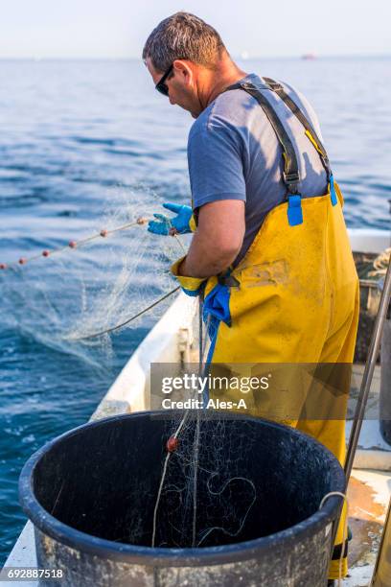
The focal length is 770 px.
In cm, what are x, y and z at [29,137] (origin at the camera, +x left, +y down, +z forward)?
(526, -492, 2447)

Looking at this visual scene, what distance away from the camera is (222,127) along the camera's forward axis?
96.7 inches

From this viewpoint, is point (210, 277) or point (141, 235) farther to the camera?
point (141, 235)

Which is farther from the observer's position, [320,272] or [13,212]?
[13,212]

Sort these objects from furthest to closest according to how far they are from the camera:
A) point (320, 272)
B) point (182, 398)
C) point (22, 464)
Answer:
1. point (22, 464)
2. point (182, 398)
3. point (320, 272)

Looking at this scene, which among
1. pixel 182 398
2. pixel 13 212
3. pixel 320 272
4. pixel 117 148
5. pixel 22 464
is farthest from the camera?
pixel 117 148

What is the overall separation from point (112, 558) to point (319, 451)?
30.4 inches

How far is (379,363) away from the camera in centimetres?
553

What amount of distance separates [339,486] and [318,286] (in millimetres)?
752

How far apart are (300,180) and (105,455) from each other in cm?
111

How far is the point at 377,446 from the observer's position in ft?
13.8

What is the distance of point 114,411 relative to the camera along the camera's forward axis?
4062 millimetres

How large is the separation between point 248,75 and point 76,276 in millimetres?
7447

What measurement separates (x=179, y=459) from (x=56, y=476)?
19.5 inches

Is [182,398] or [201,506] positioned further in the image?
[182,398]

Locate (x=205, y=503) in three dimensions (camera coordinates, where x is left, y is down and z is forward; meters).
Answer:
(-0.04, 0.74, 2.73)

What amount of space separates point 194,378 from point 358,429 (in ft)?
2.77

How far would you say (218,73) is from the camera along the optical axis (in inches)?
105

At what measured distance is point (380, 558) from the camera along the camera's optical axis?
8.29ft

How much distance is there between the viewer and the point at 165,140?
24562mm

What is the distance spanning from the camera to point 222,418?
99.3 inches

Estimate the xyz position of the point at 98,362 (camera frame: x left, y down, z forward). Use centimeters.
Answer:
(97, 68, 769)

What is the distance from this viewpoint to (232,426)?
8.32ft
